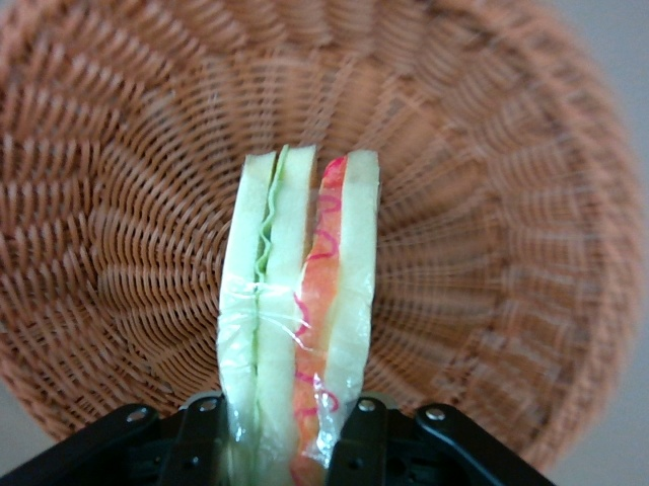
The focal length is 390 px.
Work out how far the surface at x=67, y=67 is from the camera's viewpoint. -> 15.9 cm
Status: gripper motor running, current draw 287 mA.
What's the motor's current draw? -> 287 mA
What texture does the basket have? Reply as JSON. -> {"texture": "woven"}
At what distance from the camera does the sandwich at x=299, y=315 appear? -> 12.2 cm
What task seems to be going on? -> The gripper is picking up a wrapped sandwich from a basket or placing it in one.
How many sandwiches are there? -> Just one
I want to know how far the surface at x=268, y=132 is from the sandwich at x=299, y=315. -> 10.1 cm
